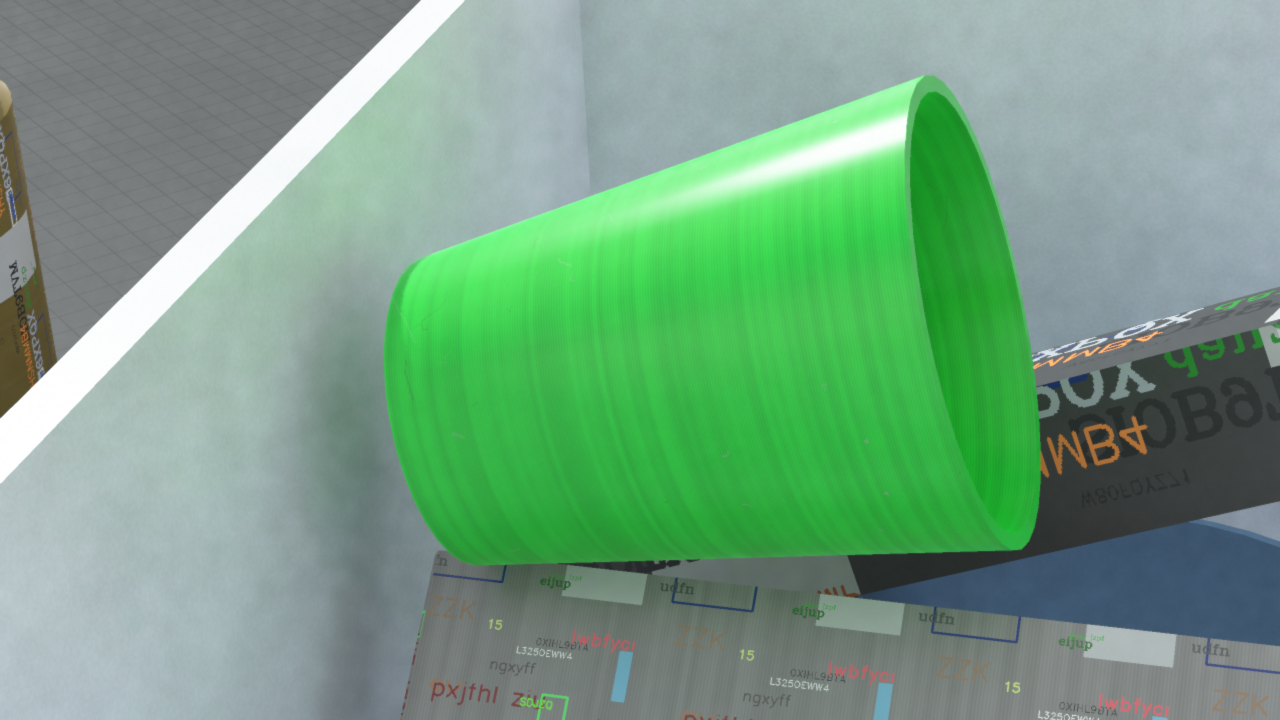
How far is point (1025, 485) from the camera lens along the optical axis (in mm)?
477

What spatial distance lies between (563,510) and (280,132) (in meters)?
0.499

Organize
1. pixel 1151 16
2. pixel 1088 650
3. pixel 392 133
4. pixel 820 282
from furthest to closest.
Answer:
pixel 1151 16, pixel 392 133, pixel 1088 650, pixel 820 282

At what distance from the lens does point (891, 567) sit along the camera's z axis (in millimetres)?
546

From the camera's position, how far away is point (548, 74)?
1.993ft

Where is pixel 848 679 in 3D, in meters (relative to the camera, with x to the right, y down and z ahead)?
(0.039, 0.060, 0.470)

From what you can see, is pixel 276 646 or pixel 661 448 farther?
pixel 276 646

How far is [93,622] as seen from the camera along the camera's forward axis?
402 mm

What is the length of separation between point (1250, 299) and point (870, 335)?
14.7 centimetres

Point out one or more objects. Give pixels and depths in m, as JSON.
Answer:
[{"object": "cup", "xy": [732, 358], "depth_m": 0.432}]

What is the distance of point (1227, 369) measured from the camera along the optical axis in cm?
50.0

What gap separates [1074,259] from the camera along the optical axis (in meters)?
0.623

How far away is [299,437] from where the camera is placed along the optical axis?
47.8cm

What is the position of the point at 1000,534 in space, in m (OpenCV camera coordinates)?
(0.063, 0.031, 0.442)

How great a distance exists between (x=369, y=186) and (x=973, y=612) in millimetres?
145

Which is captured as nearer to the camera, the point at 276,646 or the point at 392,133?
the point at 276,646

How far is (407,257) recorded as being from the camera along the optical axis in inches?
20.68

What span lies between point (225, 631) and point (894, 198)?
0.468 ft
